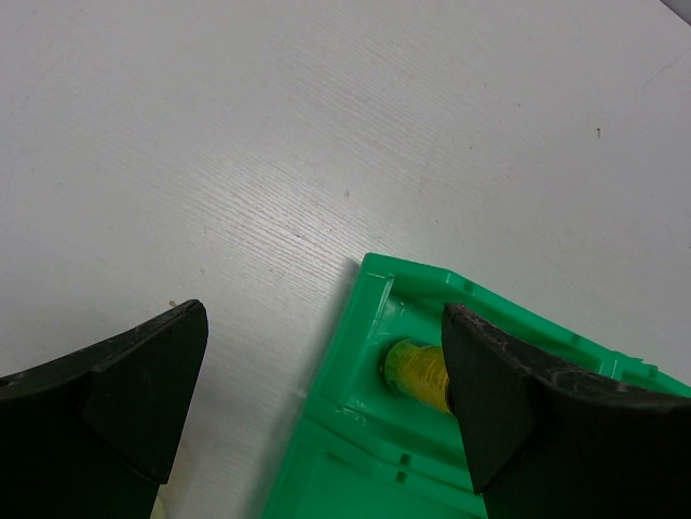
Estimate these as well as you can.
left or right from the jaws to the green tray at (373, 453)	right
the small bottle at (414, 368) axial distance ahead of gripper	4.1cm
the small bottle at (414, 368) left/right of gripper	right
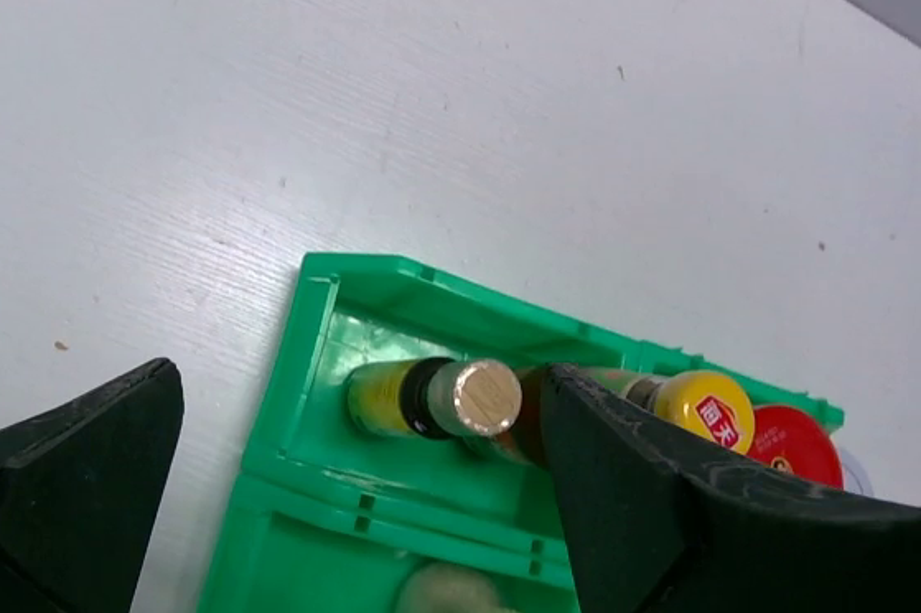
left or right from the jaws to the small bottle at (432, 396)	right
the yellow cap at (702, 402) axial distance ahead of gripper	3.1cm
the green tray at (307, 575) left/right of gripper	left
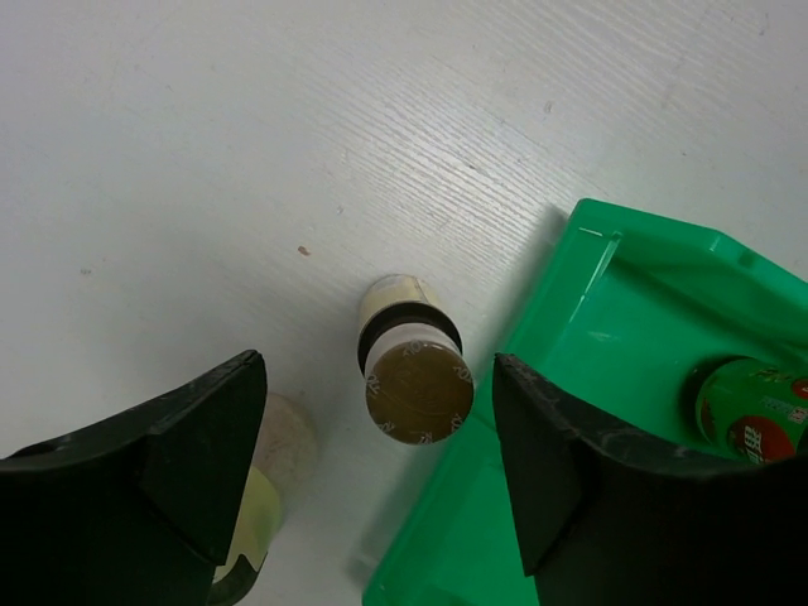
left or right from the jaws to the small bottle at (419, 384)	right
the green tray at (644, 297) axial distance ahead of gripper	9.7cm
the green tray at (644, 297) left/right of gripper	right
